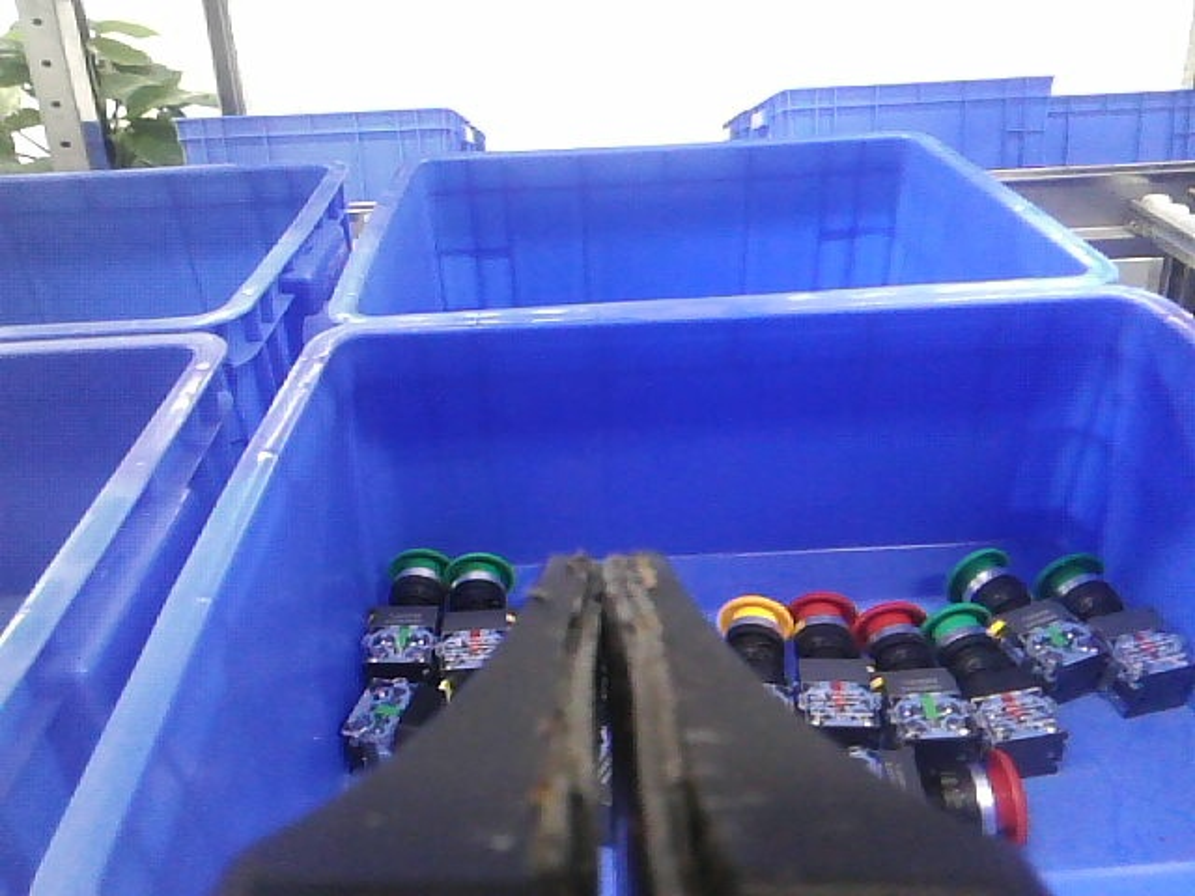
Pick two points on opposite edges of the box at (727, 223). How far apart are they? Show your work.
Physical size: about 42.1 cm
Edge pixels: (361, 239), (1035, 210)
Apparent size = sqrt((1035 - 361)^2 + (239 - 210)^2) = 675 px
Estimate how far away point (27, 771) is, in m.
0.28
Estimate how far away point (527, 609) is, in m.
0.10
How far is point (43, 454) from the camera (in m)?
0.47
